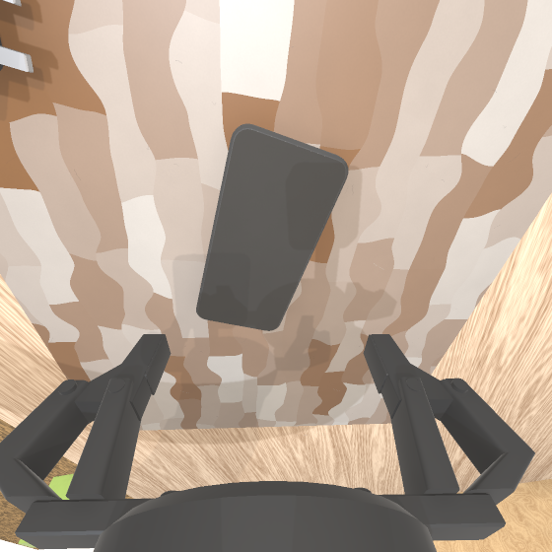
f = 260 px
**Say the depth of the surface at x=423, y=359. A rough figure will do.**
Around 27 centimetres

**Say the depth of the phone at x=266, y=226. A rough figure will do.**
Around 17 centimetres

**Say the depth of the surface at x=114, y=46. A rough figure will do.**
Around 12 centimetres

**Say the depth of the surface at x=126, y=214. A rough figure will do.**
Around 16 centimetres

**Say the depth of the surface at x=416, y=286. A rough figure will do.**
Around 21 centimetres

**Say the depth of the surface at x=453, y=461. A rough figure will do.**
Around 43 centimetres

